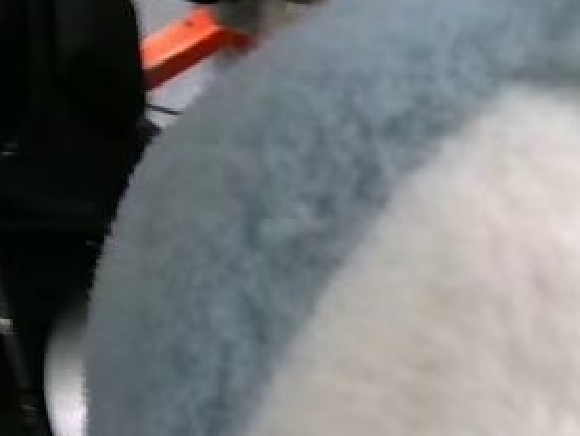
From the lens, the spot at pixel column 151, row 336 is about 6.0 centimeters away.
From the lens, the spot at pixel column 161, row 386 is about 5.9 centimeters away.
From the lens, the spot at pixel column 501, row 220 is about 5.3 centimeters away.
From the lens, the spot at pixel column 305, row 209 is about 5.7 centimeters away.
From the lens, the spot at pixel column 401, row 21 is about 5.9 centimeters away.
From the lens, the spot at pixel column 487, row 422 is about 5.2 centimeters away.
